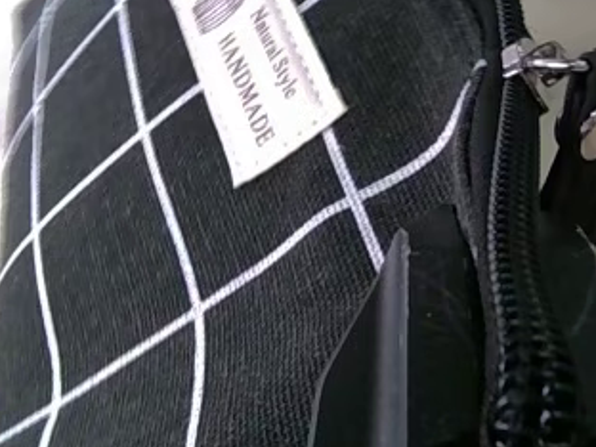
(1) Distance of the surface at <461, 247> from the lens? Use a full sentence.
Solution: Seen from the camera, the surface at <461, 247> lies at a depth of 78 millimeters.
(2) Roughly how far is the surface at <249, 107> from the surface at <115, 293> in the actual scene? Use a full sentence.
Solution: The distance from the surface at <249, 107> to the surface at <115, 293> is 45 millimeters.
(3) Is the surface at <386, 243> nearer the camera than the surface at <249, 107> is? (Y/N)
Solution: Y
(4) Can you tell me whether the surface at <489, 125> or the surface at <2, 444> is closer to the camera? Use a full sentence.
Solution: Comparing the surface at <489, 125> with the surface at <2, 444>, the nearer to the camera is the surface at <489, 125>.
(5) How far is the surface at <115, 293> from where the picture was taken? Use a full sentence.
Solution: From where the picture was taken, the surface at <115, 293> is about 155 millimeters away.
(6) Judge whether the surface at <327, 195> lies more than 300 millimeters away from the camera. (Y/N)
Solution: N
